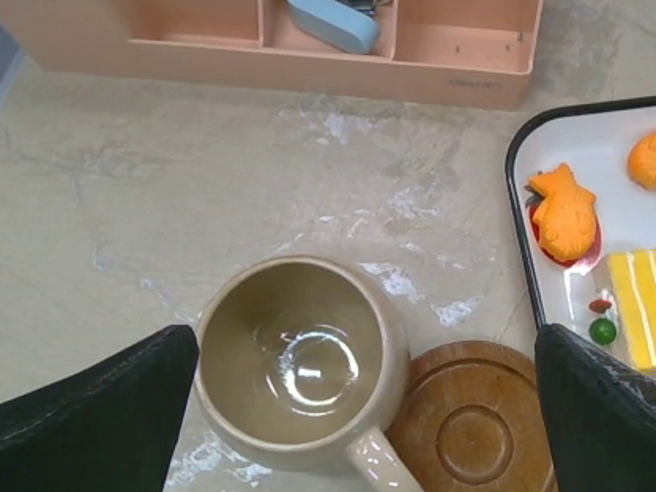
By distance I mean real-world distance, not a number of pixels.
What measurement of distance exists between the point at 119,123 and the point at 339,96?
0.477 ft

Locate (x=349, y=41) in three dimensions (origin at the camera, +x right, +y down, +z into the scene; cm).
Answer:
(1.3, -12.2, 36.5)

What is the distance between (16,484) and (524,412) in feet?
0.93

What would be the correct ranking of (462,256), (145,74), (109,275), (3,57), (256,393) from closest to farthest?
(256,393), (462,256), (109,275), (145,74), (3,57)

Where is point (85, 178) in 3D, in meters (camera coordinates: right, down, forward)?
(-0.152, -0.043, 0.406)

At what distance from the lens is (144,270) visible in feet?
1.25

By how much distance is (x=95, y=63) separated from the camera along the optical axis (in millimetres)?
416

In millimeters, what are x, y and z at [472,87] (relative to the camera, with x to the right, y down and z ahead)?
(89, -98, 369)

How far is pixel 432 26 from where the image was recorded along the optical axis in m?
0.41

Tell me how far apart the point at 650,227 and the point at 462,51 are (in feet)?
0.55

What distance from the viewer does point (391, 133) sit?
1.281 ft

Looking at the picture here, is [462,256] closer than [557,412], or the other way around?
[557,412]

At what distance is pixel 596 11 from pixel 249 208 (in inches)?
10.69

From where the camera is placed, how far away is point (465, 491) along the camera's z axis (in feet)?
1.03

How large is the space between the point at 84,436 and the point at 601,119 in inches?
13.89

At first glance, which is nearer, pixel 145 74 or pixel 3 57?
pixel 145 74

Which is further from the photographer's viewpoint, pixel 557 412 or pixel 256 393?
pixel 256 393

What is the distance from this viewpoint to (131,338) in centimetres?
37.0

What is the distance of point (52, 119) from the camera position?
423 mm

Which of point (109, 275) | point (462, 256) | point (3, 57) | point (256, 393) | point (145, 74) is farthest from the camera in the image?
point (3, 57)

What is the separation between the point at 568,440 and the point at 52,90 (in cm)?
41.5

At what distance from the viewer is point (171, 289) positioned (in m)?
0.38

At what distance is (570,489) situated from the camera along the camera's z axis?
0.12m
